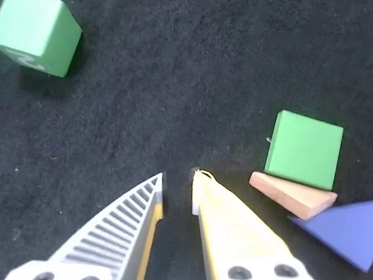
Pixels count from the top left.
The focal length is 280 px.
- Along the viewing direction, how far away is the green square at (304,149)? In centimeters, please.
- 14.5 centimeters.
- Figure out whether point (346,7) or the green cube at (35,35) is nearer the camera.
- The green cube at (35,35).
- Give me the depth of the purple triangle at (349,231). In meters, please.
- 0.143 meters.
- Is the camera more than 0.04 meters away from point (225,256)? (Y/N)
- Y.
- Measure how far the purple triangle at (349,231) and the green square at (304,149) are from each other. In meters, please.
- 0.046 meters.
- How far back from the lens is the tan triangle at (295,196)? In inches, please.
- 5.5 inches.
